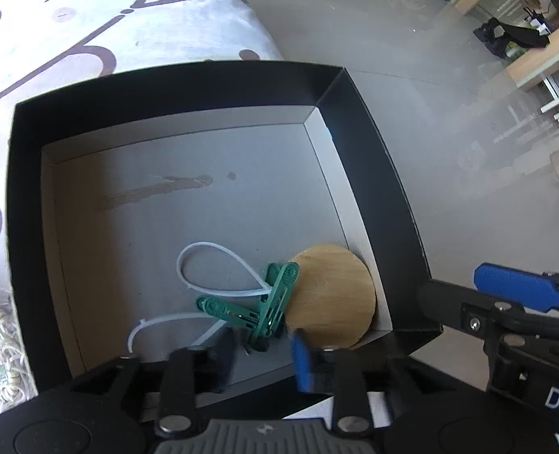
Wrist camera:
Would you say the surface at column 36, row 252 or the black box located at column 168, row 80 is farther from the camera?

black box located at column 168, row 80

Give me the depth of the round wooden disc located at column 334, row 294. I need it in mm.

180

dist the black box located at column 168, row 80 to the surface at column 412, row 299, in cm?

19

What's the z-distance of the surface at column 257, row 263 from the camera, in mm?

184

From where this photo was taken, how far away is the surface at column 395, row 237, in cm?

17

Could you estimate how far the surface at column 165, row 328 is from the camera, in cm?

16

